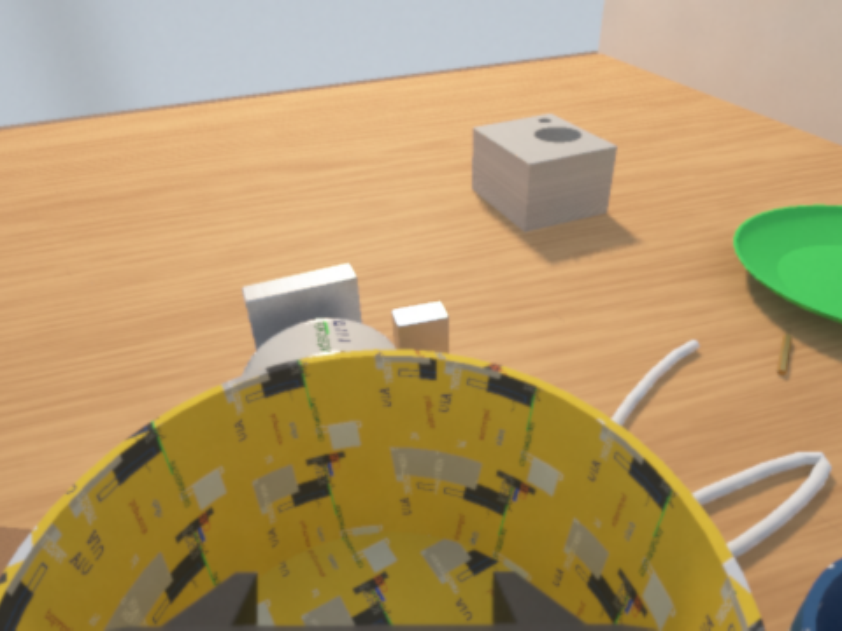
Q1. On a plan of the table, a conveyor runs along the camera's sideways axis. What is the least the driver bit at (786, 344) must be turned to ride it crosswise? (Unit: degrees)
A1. 31°.

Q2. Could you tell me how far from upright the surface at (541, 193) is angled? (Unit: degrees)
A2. 0°.

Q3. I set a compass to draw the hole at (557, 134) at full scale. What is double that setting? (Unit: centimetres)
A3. 4 centimeters.

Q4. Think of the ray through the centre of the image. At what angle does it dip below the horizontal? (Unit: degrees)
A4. 35°.

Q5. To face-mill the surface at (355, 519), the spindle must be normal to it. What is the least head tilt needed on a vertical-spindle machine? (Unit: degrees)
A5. 80°.

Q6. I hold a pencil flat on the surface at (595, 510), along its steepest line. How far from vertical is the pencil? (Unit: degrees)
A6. 9°.

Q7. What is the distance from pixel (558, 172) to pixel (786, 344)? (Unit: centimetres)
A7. 22 centimeters.

